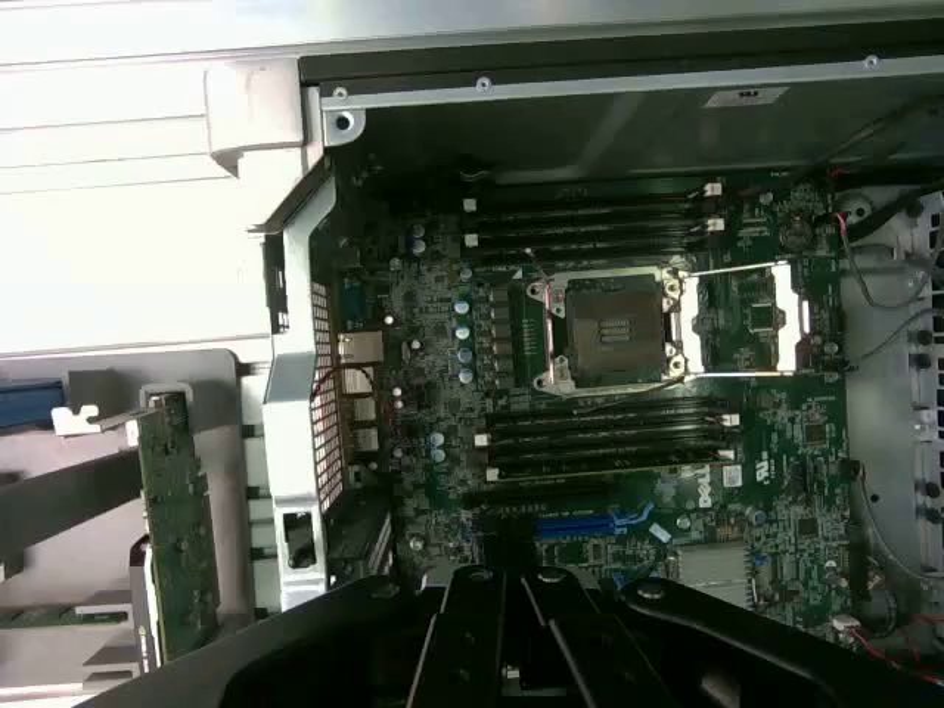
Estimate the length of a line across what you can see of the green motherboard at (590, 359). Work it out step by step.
Actual size ≈ 24.1 cm
Edge pixels: (587, 185), (596, 579)
Size in the image = √((596 − 587)² + (579 − 185)²) = 394 px
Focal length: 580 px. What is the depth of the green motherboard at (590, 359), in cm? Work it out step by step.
Distance from the camera = focal length × actual size / size in the image = 580 × 24.1 / 394 = 35.5 cm
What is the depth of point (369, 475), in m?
0.34
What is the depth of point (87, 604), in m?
0.35
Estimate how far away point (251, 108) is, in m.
0.20
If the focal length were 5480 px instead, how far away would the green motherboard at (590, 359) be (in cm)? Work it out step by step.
Distance from the camera = focal length × actual size / size in the image = 5480 × 24.1 / 394 = 335.2 cm
